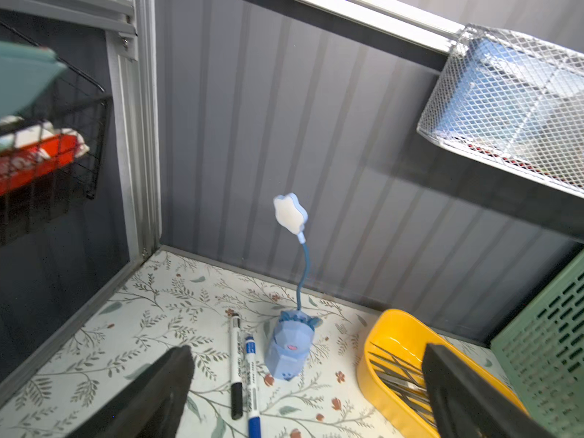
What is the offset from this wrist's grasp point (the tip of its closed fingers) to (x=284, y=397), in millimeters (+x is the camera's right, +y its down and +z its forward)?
(-15, 184, 250)

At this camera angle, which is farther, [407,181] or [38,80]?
[407,181]

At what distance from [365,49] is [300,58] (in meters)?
0.090

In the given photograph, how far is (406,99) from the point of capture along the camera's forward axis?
13.68 inches

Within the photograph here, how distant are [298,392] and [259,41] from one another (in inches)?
18.51

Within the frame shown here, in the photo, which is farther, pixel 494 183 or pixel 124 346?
pixel 494 183

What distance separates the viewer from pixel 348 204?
44.0cm

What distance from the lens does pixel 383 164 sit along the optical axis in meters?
0.396

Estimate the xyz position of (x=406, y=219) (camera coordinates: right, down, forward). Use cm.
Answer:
(20.9, 0.1, 43.5)

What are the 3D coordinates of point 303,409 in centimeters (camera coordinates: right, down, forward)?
(1.7, 24.6, 33.9)

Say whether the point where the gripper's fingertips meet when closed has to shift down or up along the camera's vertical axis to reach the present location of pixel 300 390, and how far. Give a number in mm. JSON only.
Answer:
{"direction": "down", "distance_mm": 183}

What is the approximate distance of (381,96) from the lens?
1.152 feet

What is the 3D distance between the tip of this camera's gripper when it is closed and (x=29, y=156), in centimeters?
16.8

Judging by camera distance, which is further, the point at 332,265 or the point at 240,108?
the point at 332,265

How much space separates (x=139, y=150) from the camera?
426mm

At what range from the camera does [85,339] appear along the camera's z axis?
1.140 ft

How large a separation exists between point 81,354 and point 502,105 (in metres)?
0.574

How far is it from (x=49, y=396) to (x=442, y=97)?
55.9cm

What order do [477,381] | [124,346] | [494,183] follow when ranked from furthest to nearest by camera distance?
[494,183] > [124,346] > [477,381]

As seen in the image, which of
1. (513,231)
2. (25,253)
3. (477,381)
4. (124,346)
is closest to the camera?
(477,381)

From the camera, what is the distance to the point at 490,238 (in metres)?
0.424

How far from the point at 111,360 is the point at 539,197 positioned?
67.5cm

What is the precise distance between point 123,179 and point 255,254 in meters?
0.268

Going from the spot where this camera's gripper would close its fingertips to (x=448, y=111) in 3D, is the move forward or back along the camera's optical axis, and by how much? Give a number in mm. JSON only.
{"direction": "forward", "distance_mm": 171}

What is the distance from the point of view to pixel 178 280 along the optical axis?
18.10 inches

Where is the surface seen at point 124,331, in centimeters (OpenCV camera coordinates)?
(-24.2, 15.2, 36.8)

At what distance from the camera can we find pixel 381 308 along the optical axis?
538mm
